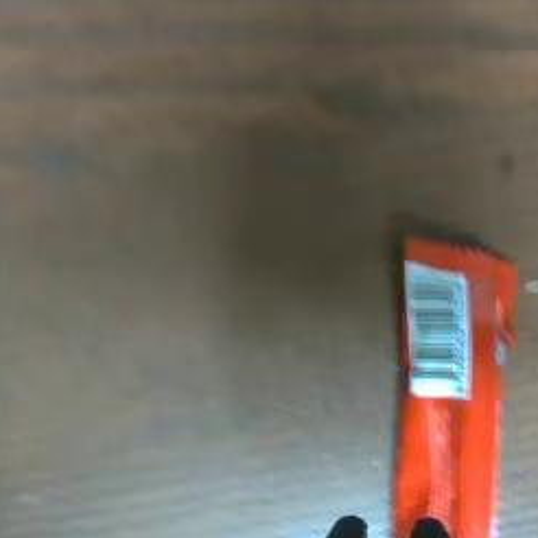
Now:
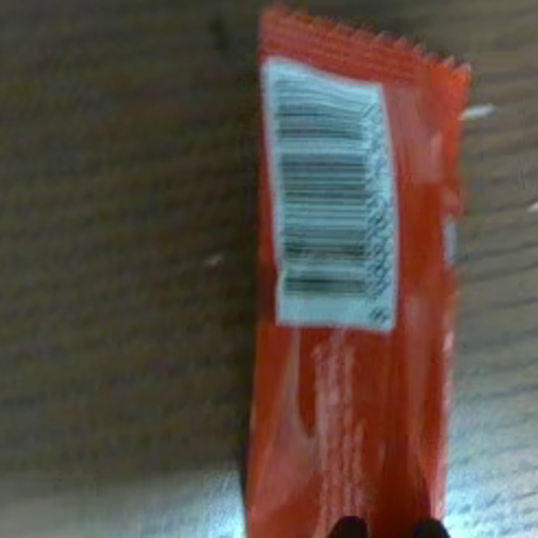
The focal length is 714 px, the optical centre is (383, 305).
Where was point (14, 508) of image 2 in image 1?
[282, 503]
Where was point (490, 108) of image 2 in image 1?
out of view
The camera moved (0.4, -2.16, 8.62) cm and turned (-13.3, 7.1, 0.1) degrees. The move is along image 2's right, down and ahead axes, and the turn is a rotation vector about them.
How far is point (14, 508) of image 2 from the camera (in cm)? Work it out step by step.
In image 1: (282, 503)
Lens distortion: small
Without the rotation = (282, 503) rotated by (13.3, -7.1, -0.1) degrees = (195, 335)
Parallax in x = 195 − 14 = 181 px
Pixels from centre = 195 − 383 = -188 px
Depth = (focal length × move right − pixels from centre × move ahead) ÷ parallax = (714 × 0.4 − (-188) × 8.62) ÷ 181 = (285.6 − (-1620.56)) ÷ 181 = 1906.16 ÷ 181 = 10.5 cm
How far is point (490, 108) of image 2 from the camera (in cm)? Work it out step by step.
In image 1: out of view, so can't triangulate
Depth by eye ≈ 10.7 cm
